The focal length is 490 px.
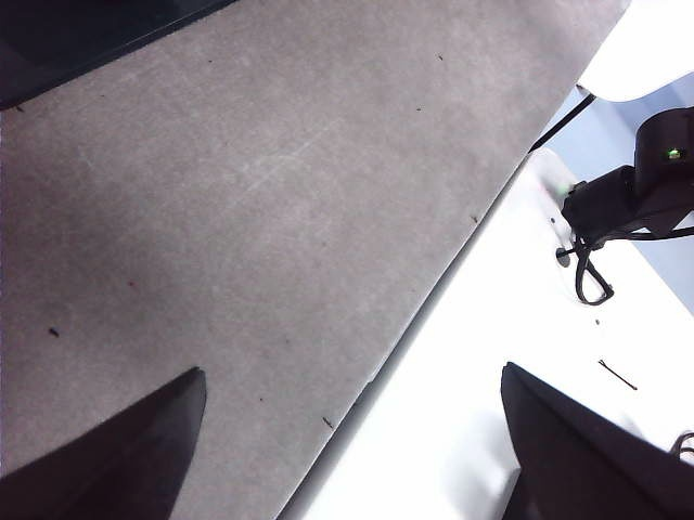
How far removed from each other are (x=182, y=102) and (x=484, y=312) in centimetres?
26.8

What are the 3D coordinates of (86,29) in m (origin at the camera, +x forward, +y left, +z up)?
(0.290, 0.158, 0.136)

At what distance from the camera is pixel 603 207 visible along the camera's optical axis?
0.446 metres

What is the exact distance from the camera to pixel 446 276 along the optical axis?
1.280ft

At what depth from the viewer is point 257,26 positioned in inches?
14.13

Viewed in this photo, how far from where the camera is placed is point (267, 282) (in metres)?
0.307

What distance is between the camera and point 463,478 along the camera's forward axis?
1.109 feet

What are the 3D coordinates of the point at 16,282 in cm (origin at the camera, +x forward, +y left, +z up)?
(24.0, 16.4, -1.1)

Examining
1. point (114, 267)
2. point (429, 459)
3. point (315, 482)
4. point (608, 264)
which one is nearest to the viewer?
point (114, 267)

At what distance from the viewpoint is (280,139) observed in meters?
0.342

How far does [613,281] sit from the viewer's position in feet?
1.636

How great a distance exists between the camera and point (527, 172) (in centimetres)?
47.8

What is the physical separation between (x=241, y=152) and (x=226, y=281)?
0.088m

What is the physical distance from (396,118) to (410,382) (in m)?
0.213

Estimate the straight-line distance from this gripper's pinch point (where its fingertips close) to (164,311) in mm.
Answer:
182

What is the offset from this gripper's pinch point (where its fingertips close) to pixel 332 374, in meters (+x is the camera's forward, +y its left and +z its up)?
(0.189, 0.016, -0.043)

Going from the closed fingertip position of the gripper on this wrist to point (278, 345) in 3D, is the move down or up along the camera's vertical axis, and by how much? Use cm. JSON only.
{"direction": "down", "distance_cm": 2.2}

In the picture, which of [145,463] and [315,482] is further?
[315,482]

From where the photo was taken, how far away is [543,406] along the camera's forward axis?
0.317 feet

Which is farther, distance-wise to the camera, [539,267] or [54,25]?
[539,267]

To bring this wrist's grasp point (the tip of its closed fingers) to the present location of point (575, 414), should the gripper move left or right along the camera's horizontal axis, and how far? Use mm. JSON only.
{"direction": "right", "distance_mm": 40}

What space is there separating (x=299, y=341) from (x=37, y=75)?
0.209 m

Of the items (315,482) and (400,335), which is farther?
(400,335)

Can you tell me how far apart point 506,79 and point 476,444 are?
35.8 centimetres

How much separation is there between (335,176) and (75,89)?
16.8 cm

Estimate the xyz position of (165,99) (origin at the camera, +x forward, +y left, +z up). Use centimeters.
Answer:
(30.6, 11.8, 10.0)

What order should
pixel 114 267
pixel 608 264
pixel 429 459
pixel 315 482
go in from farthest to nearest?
pixel 608 264, pixel 429 459, pixel 315 482, pixel 114 267
